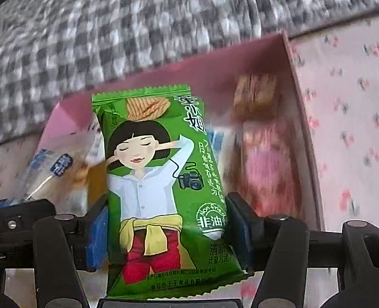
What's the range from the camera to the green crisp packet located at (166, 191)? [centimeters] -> 12.3 cm
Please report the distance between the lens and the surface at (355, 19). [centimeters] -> 30.6 cm
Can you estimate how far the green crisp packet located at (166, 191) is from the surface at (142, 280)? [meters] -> 0.032 m
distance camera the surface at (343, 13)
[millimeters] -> 299 mm
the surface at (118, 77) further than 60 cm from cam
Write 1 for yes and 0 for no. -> 0
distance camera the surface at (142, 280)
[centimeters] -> 11.1 cm
